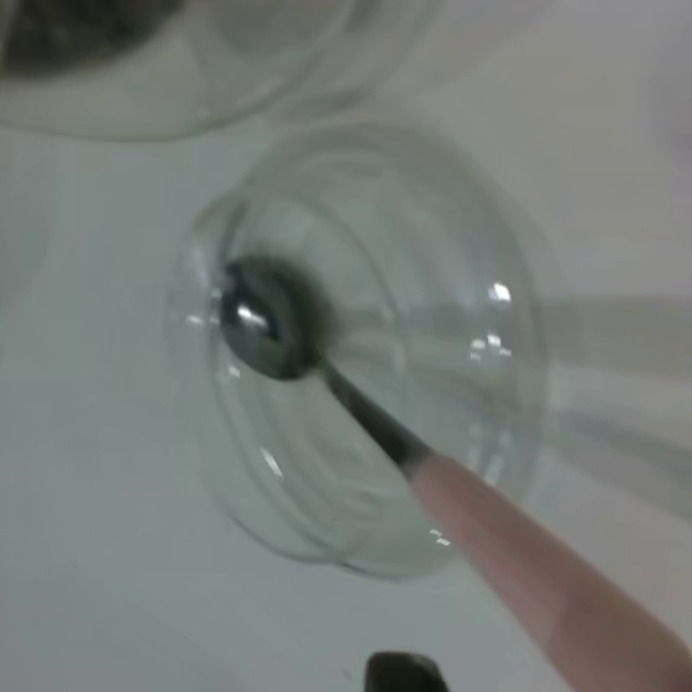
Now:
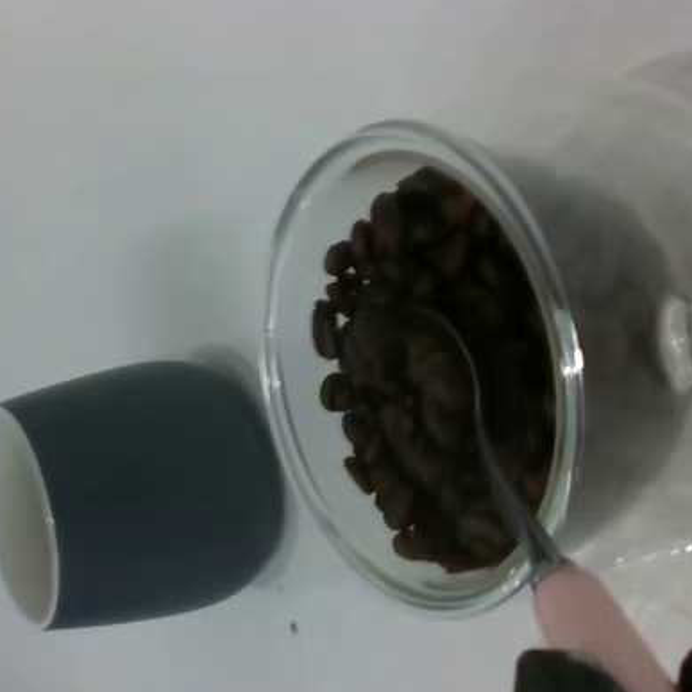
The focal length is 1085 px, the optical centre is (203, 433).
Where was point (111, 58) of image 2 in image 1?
out of view
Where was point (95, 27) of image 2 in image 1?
out of view
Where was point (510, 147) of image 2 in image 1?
out of view
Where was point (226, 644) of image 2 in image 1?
out of view
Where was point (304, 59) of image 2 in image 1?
out of view
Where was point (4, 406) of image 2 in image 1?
out of view
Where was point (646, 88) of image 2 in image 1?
out of view
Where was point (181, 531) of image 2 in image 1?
out of view
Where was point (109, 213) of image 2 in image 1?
out of view
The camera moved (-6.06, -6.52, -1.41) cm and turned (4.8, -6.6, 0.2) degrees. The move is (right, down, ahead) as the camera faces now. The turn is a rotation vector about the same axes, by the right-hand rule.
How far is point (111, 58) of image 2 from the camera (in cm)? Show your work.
Same point in image 1: out of view, so can't triangulate
Estimated depth ~ 43.7 cm
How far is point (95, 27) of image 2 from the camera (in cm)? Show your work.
Same point in image 1: out of view, so can't triangulate
Estimated depth ~ 44.6 cm
